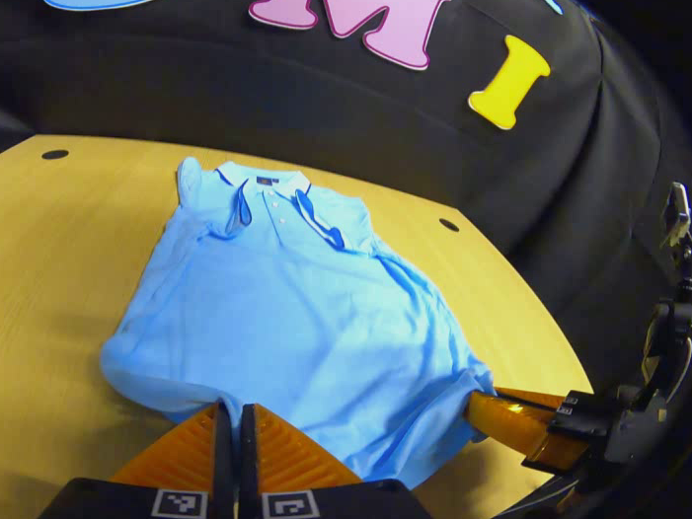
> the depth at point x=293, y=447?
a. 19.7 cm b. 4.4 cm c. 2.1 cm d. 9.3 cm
d. 9.3 cm
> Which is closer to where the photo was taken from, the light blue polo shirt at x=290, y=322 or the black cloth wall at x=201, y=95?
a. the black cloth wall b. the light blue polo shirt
b. the light blue polo shirt
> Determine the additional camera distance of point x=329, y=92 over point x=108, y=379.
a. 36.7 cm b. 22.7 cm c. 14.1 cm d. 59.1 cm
a. 36.7 cm
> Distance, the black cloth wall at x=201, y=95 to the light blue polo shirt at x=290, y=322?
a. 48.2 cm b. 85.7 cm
a. 48.2 cm
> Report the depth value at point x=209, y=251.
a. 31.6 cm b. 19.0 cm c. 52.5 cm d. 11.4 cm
a. 31.6 cm
